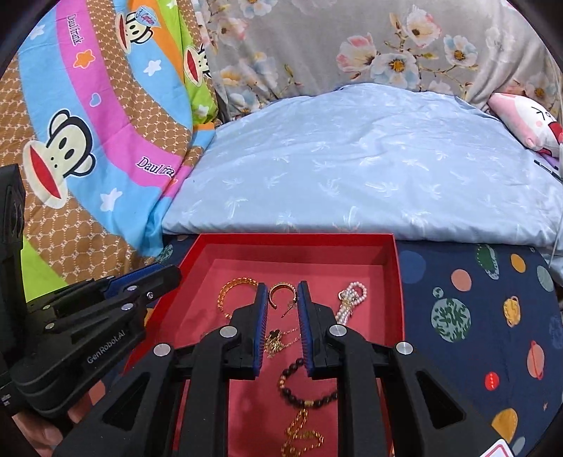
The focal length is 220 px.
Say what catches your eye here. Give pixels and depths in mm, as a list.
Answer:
- cartoon blanket [106, 141]: 357 mm

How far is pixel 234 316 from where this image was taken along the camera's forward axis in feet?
0.294

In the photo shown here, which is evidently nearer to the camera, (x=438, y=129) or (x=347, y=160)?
(x=347, y=160)

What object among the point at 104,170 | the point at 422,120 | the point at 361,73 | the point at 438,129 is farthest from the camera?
the point at 361,73

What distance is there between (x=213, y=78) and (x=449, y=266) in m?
0.990

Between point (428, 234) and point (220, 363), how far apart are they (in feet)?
0.855

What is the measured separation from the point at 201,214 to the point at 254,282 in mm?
158

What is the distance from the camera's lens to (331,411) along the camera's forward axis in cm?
13.6

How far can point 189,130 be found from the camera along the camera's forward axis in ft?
1.752

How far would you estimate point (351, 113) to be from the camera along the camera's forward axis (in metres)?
0.610

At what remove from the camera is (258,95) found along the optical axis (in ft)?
2.908

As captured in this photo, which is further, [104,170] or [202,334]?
[104,170]

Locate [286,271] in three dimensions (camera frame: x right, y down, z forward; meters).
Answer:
(0.004, 0.042, 0.258)

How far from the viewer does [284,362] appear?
0.593 feet

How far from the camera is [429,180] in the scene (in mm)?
279

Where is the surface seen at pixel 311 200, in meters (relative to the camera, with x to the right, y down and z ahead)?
(0.041, -0.051, 0.300)

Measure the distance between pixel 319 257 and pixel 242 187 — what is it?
0.650ft

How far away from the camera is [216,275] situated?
280 mm
